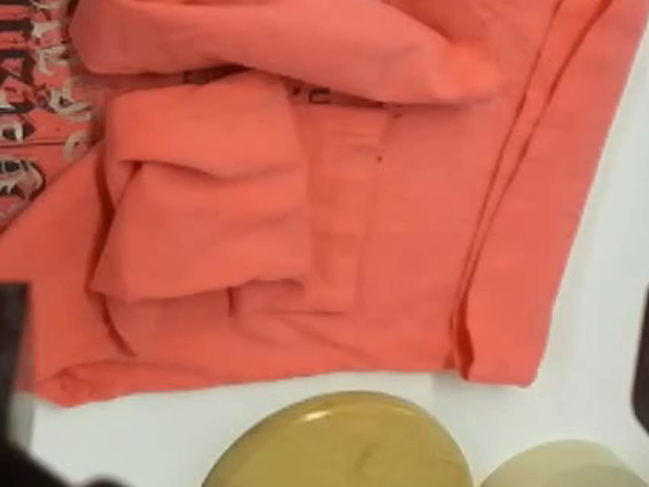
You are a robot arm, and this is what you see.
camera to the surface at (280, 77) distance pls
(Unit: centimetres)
51.6 centimetres
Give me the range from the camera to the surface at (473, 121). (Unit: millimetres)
577 millimetres
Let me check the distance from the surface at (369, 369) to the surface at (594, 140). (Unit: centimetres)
16.3 centimetres
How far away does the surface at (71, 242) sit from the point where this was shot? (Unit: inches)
19.9 inches
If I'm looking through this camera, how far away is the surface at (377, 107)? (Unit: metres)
0.550 metres
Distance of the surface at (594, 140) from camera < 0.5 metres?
nope
